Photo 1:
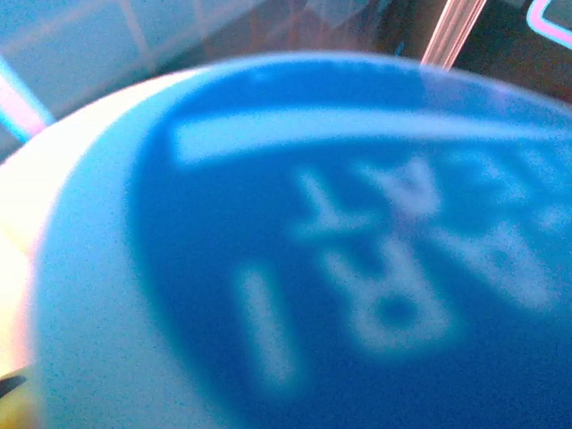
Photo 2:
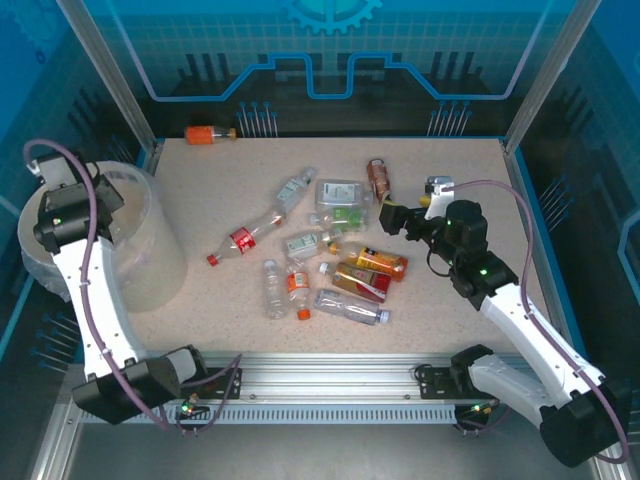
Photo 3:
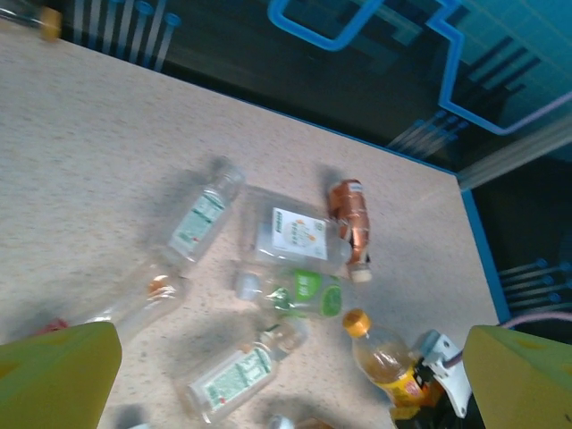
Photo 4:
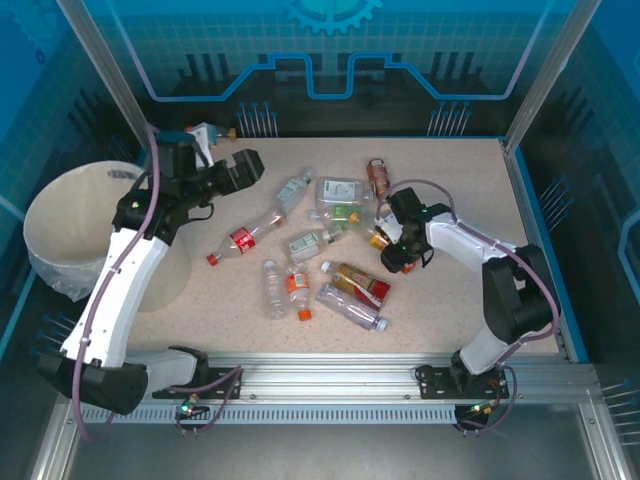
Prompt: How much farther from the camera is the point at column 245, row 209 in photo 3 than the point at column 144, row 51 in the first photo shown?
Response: 334 mm

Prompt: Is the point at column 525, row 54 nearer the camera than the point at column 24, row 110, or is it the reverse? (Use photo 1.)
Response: the point at column 24, row 110

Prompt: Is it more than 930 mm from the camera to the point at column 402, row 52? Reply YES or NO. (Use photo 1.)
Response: NO

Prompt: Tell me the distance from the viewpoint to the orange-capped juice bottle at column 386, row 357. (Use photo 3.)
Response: 395 mm

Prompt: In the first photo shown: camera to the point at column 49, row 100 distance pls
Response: 159 mm

